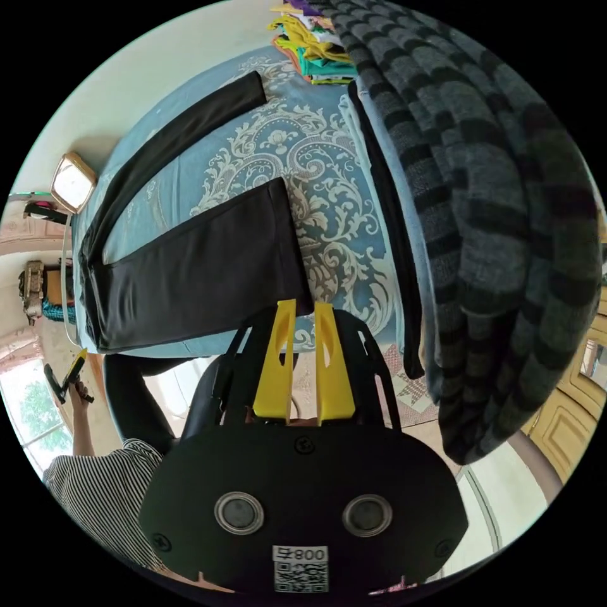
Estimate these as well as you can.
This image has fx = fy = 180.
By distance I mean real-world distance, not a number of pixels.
[INFO] pixel <275, 156> to pixel <382, 226> dist: 17.2 cm.
[INFO] true distance pixel <447, 298> to pixel <335, 391>: 7.3 cm.
[INFO] camera range to pixel <382, 226>: 17.8 cm.
[INFO] pixel <160, 241> distance to camera: 23.7 cm.
[INFO] closer to camera (pixel <219, 221> vs pixel <335, 391>): Pixel <335, 391>.
